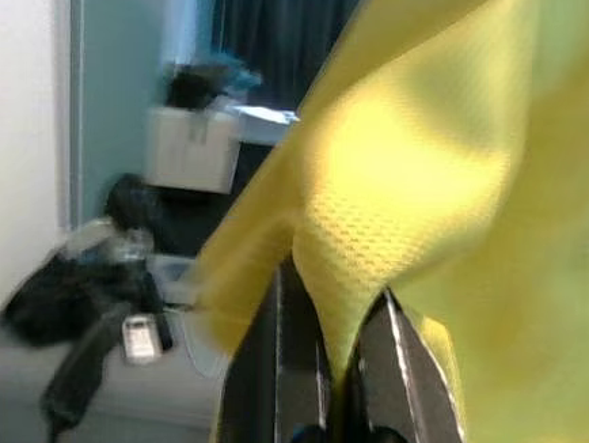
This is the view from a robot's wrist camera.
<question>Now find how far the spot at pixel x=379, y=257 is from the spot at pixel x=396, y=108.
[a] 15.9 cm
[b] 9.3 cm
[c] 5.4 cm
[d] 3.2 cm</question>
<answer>[d] 3.2 cm</answer>
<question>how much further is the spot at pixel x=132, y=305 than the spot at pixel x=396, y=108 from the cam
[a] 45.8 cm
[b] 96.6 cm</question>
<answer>[b] 96.6 cm</answer>
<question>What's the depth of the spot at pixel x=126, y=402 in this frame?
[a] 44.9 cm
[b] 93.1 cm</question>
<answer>[b] 93.1 cm</answer>
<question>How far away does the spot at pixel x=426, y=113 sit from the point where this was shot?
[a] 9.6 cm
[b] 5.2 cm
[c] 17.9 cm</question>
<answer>[a] 9.6 cm</answer>
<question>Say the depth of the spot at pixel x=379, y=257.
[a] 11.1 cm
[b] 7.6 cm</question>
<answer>[b] 7.6 cm</answer>
